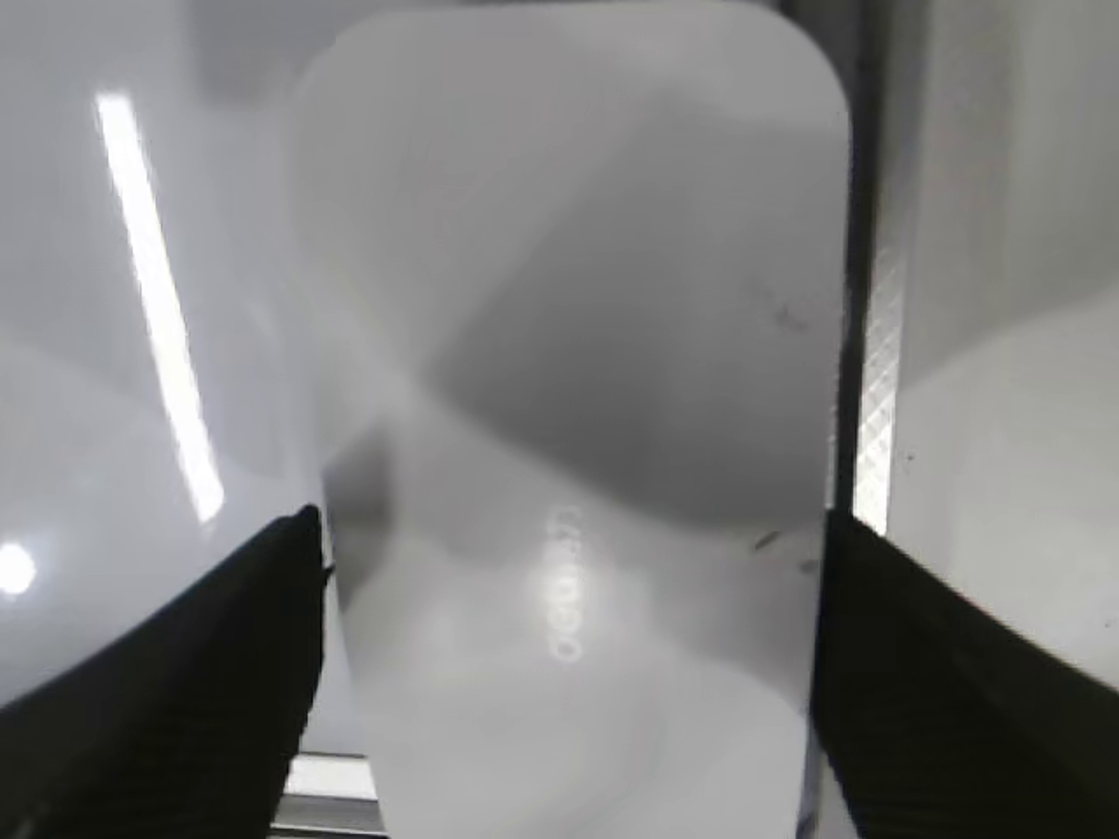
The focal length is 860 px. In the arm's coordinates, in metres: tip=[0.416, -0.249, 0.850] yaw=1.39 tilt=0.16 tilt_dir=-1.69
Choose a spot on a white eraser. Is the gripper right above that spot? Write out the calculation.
White eraser: pixel (577, 402)
Going straight down, the gripper lands at: (555, 567)
Offset right in the image ≈ 0.004 m
Offset up in the image ≈ 0.031 m
Image right, in the arm's axes = (cos(yaw), sin(yaw)) = (cos(1.39), sin(1.39)) = (0.180, 0.984)
Image up, in the arm's axes = (-sin(yaw), cos(yaw)) = (-0.984, 0.180)
Move = offset right · image right + offset up · image up = 0.004 · (0.180, 0.984) + 0.031 · (-0.984, 0.180) = (-0.030, 0.010) m
Goal = tip + move = (0.416, -0.249) + (-0.030, 0.010) = (0.386, -0.239) m
Distance to move = √((-0.030)² + 0.010²) = 0.032 m
Lined up (within 0.02 m)? 0.032 ≥ 0.02, so no
